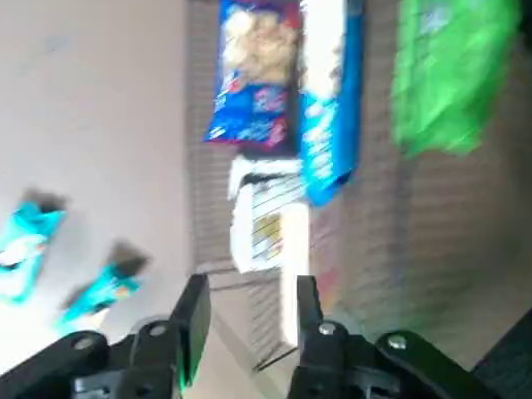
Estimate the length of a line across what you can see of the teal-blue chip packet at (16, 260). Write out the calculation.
True size ≈ 13.4 cm
Edge pixels: (1, 298), (40, 206)
Apparent size = √((40 − 1)² + (298 − 206)²) = 100 px
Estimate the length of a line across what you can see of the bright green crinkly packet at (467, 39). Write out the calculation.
True size ≈ 5.8 cm
Edge pixels: (398, 33), (510, 44)
Apparent size = √((510 − 398)² + (44 − 33)²) = 113 px
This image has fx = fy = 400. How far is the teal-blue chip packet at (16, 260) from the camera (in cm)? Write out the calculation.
Distance from the camera = focal length × true size / apparent size = 400 × 13.4 / 100 = 53.6 cm
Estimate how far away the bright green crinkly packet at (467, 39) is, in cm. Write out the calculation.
Distance from the camera = focal length × true size / apparent size = 400 × 5.8 / 113 = 20.5 cm
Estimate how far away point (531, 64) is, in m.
0.706
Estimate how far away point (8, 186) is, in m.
0.504
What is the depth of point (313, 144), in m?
0.395
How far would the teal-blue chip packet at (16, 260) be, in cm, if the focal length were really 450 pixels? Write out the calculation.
Distance from the camera = focal length × true size / apparent size = 450 × 13.4 / 100 = 60.3 cm
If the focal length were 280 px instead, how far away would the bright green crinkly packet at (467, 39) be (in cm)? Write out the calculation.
Distance from the camera = focal length × true size / apparent size = 280 × 5.8 / 113 = 14.4 cm
